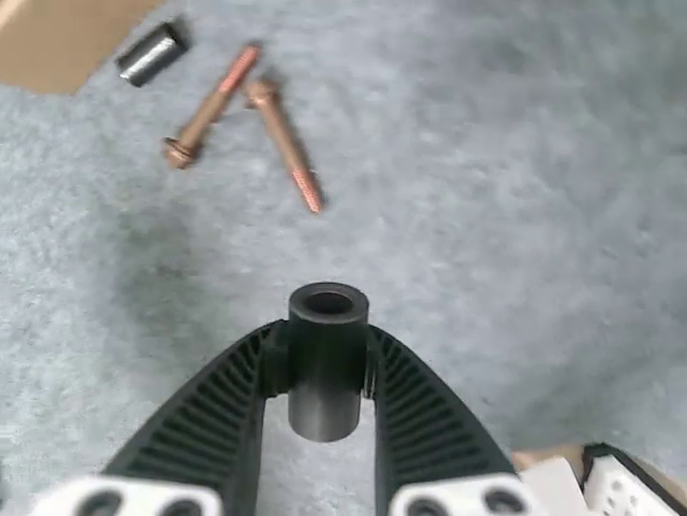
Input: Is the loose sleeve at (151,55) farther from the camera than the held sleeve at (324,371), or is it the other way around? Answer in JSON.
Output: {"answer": "loose sleeve"}
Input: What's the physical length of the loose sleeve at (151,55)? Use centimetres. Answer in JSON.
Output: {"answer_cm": 3.9}
